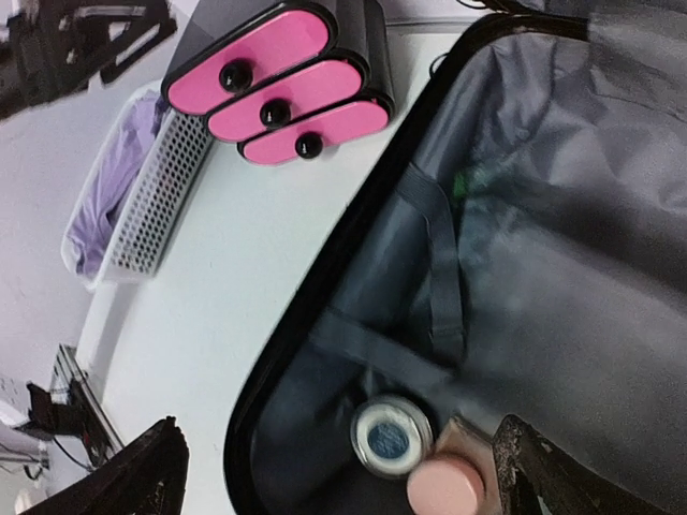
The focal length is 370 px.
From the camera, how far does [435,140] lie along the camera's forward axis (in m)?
0.235

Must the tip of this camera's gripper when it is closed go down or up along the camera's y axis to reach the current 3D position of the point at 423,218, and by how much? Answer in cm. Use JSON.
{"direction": "up", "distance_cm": 7.8}

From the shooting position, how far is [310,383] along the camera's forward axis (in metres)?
0.245

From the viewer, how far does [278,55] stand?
28.1 centimetres

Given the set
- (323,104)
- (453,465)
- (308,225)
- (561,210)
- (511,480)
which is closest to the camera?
(511,480)

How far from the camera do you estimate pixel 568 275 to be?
0.226 metres

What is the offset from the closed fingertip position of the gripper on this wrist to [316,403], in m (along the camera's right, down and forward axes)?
(-0.015, 0.052, 0.156)

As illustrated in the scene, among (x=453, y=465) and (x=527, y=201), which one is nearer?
(x=453, y=465)

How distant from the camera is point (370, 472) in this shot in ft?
0.833

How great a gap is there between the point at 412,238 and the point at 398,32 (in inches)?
13.49

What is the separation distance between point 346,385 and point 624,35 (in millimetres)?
323

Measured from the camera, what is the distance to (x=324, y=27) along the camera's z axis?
0.258 m

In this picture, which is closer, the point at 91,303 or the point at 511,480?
the point at 511,480

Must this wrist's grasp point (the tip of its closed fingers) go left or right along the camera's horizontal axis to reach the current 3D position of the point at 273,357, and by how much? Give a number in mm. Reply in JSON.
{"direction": "left", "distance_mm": 41}

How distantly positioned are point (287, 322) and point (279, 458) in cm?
10.2

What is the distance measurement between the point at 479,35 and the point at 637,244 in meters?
0.197

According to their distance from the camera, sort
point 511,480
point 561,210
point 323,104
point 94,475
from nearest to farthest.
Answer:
point 94,475 < point 511,480 < point 561,210 < point 323,104

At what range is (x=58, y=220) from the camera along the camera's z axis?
0.570 meters

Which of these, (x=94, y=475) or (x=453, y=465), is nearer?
(x=94, y=475)

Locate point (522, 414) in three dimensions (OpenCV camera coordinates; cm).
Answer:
(12.7, 10.7, 21.6)

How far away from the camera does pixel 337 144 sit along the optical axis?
411mm

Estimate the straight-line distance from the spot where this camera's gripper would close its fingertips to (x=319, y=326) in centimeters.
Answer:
14.4

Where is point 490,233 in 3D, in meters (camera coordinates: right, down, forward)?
(0.118, -0.019, 0.266)

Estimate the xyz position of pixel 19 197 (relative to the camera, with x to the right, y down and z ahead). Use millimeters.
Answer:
(-575, -110, 494)

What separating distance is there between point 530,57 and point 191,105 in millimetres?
313

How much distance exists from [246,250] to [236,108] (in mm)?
168

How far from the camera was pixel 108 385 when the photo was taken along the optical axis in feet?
1.735
